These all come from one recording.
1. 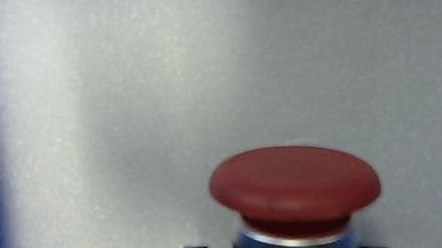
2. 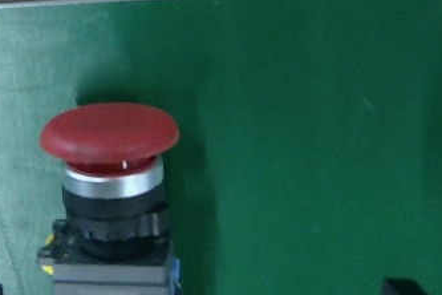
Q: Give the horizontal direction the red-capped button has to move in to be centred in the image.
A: right
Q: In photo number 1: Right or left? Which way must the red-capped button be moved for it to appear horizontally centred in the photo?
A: left
